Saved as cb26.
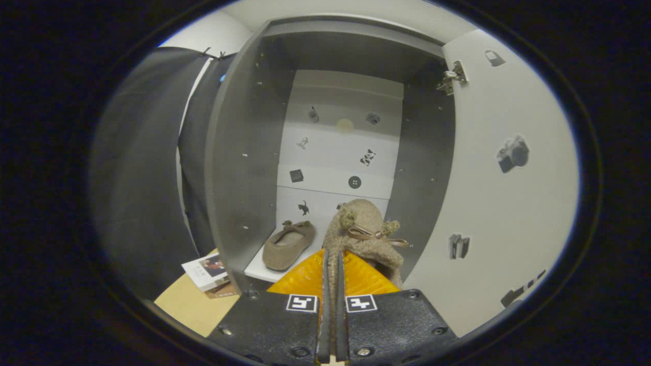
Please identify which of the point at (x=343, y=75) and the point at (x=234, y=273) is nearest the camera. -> point at (x=234, y=273)
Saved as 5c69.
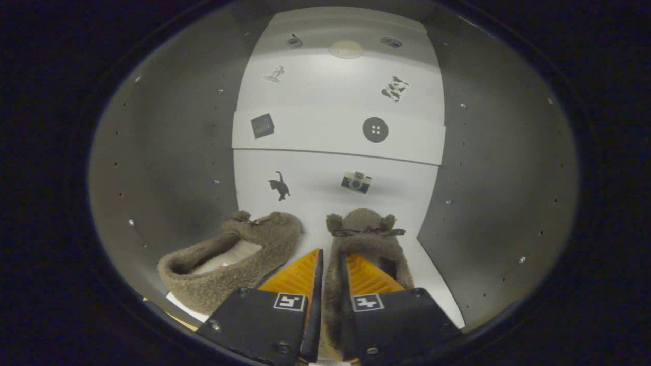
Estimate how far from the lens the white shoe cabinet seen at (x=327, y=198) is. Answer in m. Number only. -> 0.260
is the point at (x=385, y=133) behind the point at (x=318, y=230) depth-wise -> no
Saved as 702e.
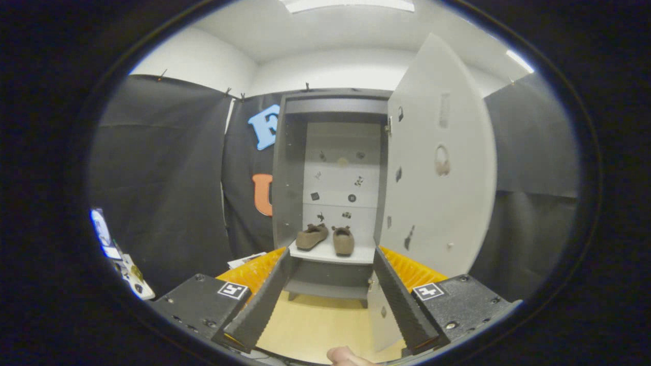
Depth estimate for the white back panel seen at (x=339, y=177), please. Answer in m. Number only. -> 0.743
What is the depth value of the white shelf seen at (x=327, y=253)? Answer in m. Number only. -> 0.551
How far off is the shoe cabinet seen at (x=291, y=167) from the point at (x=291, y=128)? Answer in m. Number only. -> 0.171
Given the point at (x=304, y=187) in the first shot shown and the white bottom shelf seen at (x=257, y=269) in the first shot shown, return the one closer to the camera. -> white bottom shelf seen at (x=257, y=269) in the first shot shown
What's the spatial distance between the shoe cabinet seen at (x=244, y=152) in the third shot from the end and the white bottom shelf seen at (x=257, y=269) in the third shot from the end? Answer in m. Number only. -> 0.277
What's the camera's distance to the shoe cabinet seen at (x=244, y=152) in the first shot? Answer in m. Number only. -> 0.279
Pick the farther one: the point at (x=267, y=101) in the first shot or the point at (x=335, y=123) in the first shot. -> point at (x=335, y=123) in the first shot
